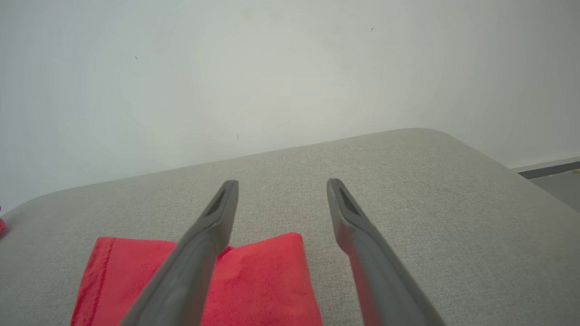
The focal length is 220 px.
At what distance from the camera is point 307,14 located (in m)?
0.50

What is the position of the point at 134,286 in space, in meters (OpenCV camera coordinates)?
(-0.143, 0.099, 0.199)

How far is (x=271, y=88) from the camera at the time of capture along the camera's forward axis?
57.8cm

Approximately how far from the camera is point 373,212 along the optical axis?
274 millimetres

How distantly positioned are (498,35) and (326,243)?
2.304 feet

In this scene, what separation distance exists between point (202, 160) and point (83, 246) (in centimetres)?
39.7

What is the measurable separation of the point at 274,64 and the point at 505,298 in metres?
0.58

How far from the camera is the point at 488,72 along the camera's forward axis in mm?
567

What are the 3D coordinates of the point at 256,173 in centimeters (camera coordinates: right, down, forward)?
(-6.2, -1.2, 40.1)

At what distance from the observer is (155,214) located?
1.122ft

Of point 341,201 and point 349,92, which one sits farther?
point 349,92

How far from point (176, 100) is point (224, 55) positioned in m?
0.17

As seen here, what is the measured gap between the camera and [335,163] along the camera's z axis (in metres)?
0.39

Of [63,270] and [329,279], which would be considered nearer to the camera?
[329,279]

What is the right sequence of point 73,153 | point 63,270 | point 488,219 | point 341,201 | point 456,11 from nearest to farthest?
1. point 341,201
2. point 488,219
3. point 63,270
4. point 456,11
5. point 73,153

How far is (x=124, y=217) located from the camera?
35.0cm

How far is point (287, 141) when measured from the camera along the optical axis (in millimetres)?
651

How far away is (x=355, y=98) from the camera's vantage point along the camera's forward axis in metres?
0.60

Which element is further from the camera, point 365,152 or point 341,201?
point 365,152

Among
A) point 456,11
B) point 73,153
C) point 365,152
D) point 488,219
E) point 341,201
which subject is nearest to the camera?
point 341,201

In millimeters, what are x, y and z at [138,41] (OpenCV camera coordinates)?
(-360, -329, 511)

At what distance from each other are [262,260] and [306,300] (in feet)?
0.17

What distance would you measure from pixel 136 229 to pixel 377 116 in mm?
614
